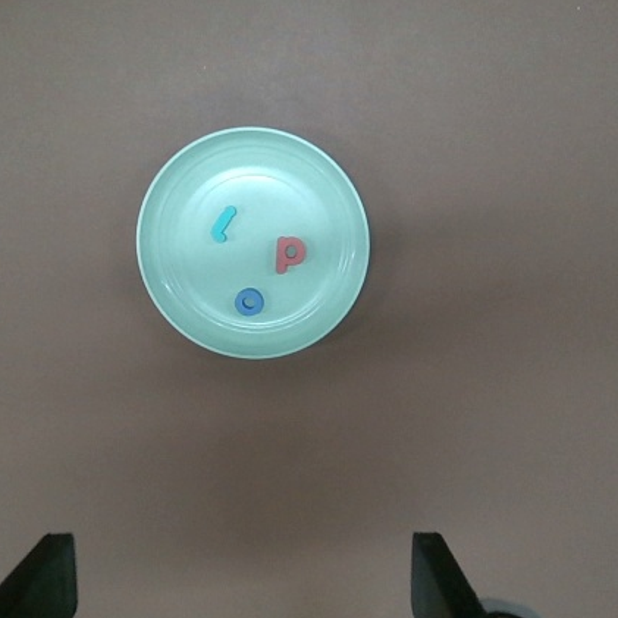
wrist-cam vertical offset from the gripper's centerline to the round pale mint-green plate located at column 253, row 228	4.8 in up.
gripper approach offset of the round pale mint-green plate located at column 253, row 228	13.5 in.
